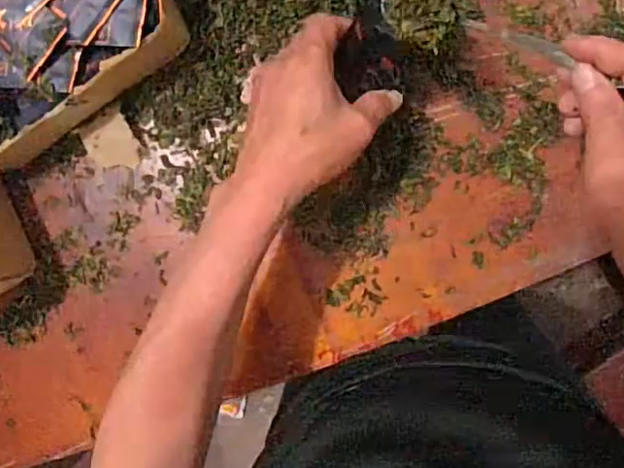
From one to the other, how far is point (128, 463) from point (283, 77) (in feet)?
0.85

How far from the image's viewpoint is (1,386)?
542mm

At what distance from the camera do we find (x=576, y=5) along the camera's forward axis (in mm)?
460

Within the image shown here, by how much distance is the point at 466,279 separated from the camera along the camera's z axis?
1.615 ft

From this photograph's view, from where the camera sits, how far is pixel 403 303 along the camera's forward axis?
499 mm

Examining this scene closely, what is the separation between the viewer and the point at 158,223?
0.51 metres

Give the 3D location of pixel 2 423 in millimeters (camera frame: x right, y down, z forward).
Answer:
(-333, 197, 549)

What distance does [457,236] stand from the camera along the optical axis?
1.603 feet

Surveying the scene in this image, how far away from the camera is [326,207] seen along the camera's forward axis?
0.49 m

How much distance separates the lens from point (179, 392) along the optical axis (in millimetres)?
342

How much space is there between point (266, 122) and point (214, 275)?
10.1 cm

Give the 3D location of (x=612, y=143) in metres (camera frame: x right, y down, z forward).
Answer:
(0.140, -0.044, 0.251)

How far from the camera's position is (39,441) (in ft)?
1.82

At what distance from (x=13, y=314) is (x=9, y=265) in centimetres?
5.0

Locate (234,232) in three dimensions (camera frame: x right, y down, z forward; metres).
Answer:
(-0.046, -0.001, 0.353)

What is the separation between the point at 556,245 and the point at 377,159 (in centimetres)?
17.0
